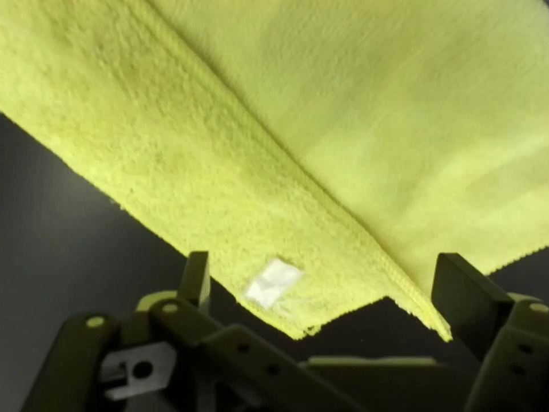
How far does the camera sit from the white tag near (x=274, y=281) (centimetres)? 23.8 centimetres.
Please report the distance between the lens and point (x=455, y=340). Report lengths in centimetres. 26.3 centimetres.
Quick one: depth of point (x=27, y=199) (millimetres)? 213 millimetres.
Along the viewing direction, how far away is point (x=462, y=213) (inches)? 8.0 inches.
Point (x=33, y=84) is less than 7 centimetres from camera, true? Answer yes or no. No.
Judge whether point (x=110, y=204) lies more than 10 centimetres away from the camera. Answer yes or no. Yes.
